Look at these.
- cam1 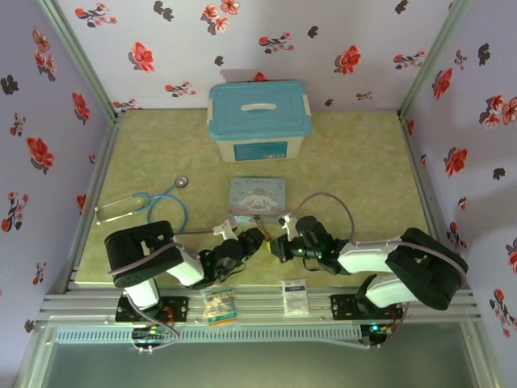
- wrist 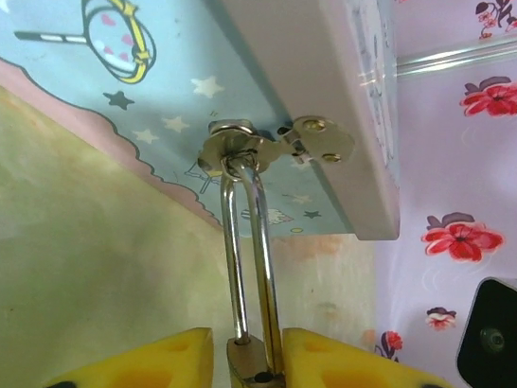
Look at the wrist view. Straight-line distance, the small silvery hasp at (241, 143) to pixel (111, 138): 3.8 centimeters.
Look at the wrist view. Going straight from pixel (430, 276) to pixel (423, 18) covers 46.0 centimeters.
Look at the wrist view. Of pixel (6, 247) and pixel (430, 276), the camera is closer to pixel (6, 247).
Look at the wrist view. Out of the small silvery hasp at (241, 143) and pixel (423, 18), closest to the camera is the small silvery hasp at (241, 143).
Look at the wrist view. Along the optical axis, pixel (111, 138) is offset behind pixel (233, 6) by 4.6 centimeters.
